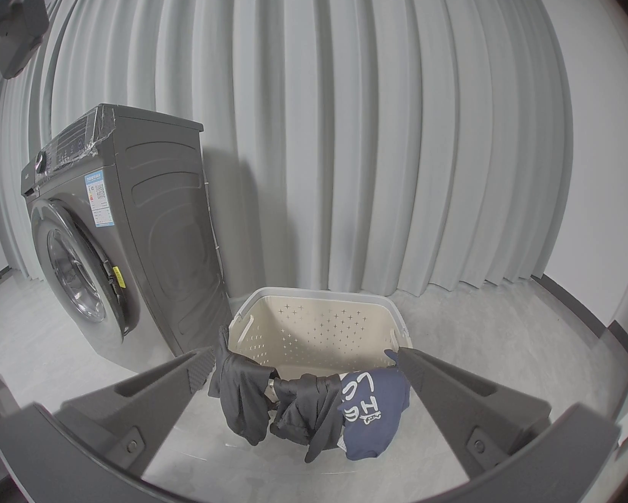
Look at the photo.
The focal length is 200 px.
Question: Next: depth of the spot at [428, 148] minus depth of the spot at [354, 323]. (in inches) A rough figure will do.
Answer: I'd say 8 inches.

Question: Could you estimate how far the spot at [364, 190] is from the camera? (in inches) A rough figure will do.
Answer: Roughly 31 inches from the viewpoint.

Question: Where along the depth axis is the spot at [457, 153], counting from the camera? (in inches) A rough figure will do.
Answer: 31 inches or so.

Question: Could you figure out which of the spot at [120, 273] and the spot at [484, 261] is farther away?
Answer: That's the spot at [484, 261].

Question: Estimate depth: the spot at [451, 300]. (in inches) A rough figure will do.
Answer: Maybe 39 inches.

Question: distance from the spot at [451, 300] to the spot at [364, 190]? (in inches) A rough figure will do.
Answer: Straight line: 32 inches.

